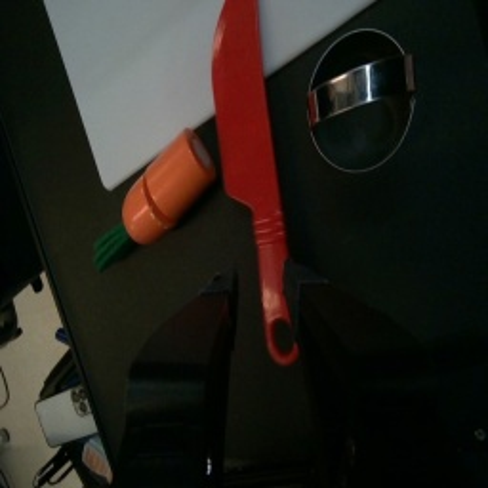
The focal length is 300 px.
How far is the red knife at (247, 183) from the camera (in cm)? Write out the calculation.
Actual size ~ 3.8 cm
Opposite edges: (226, 186), (277, 180)
Size in pixels = sqrt((277 - 226)**2 + (186 - 180)**2) = 51 px
Depth = focal length * actual size / size in pixels = 300 * 3.8 / 51 = 22.4 cm
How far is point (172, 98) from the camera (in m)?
0.232
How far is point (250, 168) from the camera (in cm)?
21.1
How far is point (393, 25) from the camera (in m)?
0.177
